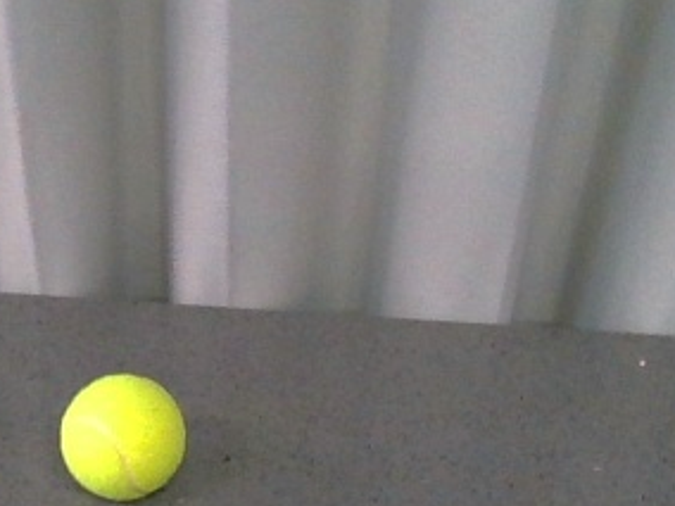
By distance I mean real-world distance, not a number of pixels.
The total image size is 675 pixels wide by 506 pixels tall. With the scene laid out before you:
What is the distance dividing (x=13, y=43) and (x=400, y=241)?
0.307 meters

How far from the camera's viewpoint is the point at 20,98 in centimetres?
61.9

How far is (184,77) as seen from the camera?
24.94 inches

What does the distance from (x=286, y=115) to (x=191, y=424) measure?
22.2cm

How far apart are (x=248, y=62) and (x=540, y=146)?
205 mm

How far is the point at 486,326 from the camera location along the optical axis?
72.1 cm

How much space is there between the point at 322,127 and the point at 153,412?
10.40 inches

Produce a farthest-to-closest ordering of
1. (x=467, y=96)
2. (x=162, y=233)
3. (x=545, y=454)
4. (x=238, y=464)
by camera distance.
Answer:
(x=162, y=233), (x=467, y=96), (x=545, y=454), (x=238, y=464)

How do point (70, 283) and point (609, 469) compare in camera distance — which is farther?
point (70, 283)

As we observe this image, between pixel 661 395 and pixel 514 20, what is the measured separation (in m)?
0.263

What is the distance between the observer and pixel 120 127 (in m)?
0.683

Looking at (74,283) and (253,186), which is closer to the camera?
(253,186)

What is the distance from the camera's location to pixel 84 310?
0.692 meters

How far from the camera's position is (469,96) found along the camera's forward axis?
0.650 meters

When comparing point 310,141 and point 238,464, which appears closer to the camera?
point 238,464

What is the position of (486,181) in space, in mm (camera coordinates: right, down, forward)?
(99, -48, 678)

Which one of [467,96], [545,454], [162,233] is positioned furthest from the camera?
[162,233]

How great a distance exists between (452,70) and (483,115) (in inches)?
1.45

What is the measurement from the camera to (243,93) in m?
0.632

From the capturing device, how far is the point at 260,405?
23.65 inches

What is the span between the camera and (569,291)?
76.6 cm

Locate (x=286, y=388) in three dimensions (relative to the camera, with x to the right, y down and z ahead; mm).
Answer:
(-34, 89, 621)

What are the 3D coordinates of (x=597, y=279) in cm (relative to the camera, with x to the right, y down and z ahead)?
(19.3, 2.1, 75.1)
